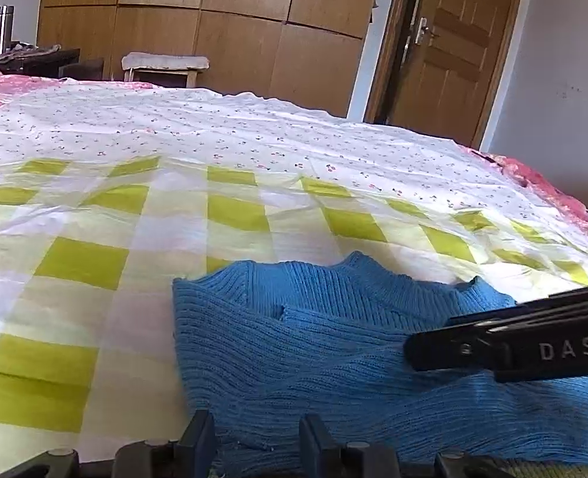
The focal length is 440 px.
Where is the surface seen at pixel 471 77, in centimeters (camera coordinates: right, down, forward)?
(124.8, -117.9, 278.5)

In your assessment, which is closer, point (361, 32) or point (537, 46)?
point (361, 32)

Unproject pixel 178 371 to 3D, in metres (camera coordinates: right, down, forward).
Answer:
(-0.058, 0.066, 0.209)

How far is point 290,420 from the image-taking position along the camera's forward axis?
17.9 centimetres

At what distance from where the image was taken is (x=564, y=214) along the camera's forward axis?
90.6 cm

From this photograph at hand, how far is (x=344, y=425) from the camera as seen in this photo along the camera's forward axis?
17.8 cm

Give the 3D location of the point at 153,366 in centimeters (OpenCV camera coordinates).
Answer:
(-7.1, 6.3, 20.7)

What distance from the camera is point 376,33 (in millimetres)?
2622

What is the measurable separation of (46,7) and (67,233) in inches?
89.38

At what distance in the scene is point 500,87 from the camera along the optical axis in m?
2.883

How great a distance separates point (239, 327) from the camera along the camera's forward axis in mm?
221

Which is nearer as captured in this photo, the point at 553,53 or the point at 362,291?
the point at 362,291

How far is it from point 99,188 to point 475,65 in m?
3.024

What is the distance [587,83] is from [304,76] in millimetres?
1683

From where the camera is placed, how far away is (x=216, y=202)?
409mm

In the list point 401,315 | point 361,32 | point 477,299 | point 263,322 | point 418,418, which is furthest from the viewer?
point 361,32

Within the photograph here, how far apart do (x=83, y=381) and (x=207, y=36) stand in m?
2.181

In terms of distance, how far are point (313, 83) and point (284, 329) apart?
2211 mm

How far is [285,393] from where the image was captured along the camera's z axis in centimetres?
19.4

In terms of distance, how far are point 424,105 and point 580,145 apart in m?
1.050

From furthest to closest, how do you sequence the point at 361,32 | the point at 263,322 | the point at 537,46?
the point at 537,46
the point at 361,32
the point at 263,322

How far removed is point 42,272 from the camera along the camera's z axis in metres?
0.245

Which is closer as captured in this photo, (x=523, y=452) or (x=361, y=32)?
(x=523, y=452)
